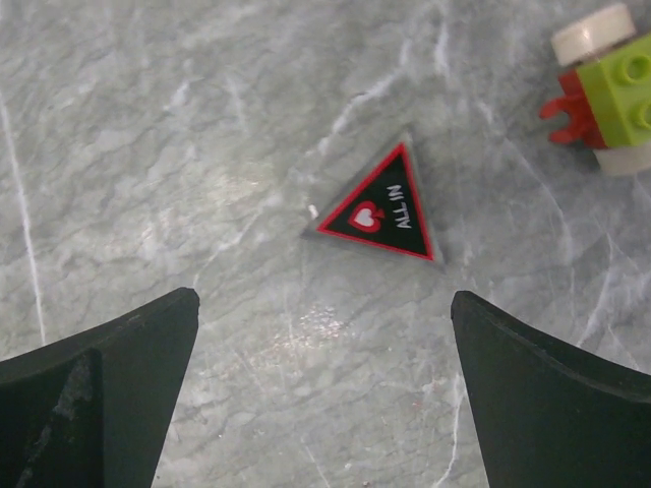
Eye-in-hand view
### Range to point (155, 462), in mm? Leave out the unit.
118

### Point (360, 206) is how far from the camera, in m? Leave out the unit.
0.203

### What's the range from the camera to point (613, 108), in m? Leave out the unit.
0.146

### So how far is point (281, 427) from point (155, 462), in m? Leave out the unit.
0.132

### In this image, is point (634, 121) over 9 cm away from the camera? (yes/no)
yes

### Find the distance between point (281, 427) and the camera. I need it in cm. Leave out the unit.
24.1

